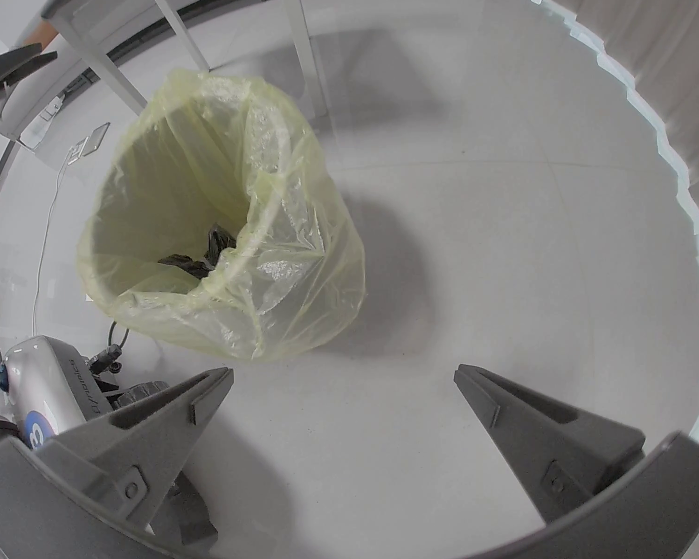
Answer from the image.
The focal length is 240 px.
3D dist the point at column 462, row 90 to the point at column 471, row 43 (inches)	10.4
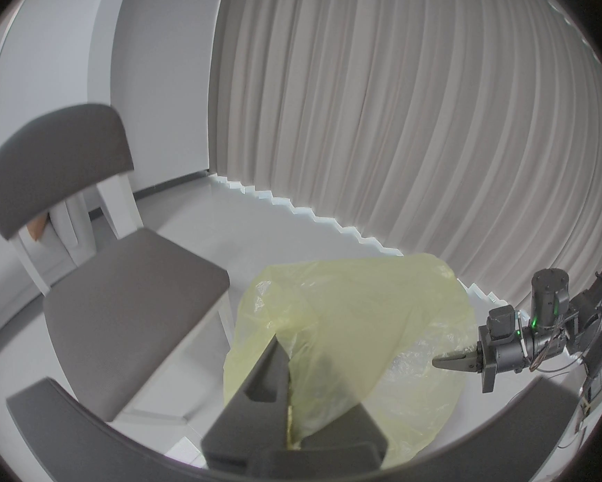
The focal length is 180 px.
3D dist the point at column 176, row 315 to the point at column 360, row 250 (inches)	47.7
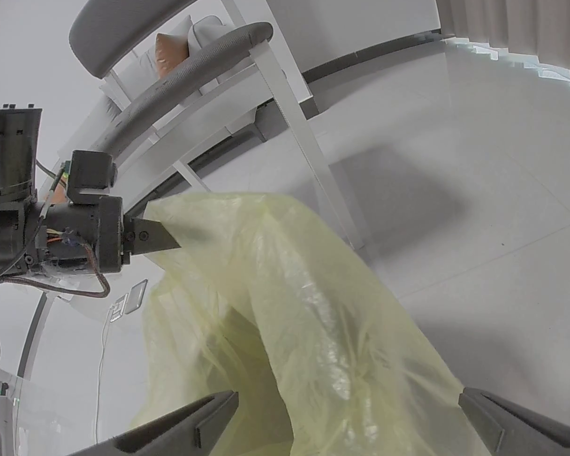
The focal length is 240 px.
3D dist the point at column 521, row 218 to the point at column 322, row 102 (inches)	46.7
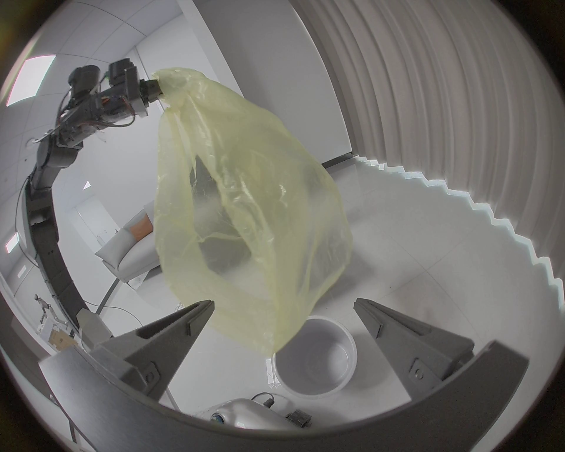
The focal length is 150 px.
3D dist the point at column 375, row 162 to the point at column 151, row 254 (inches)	114.3
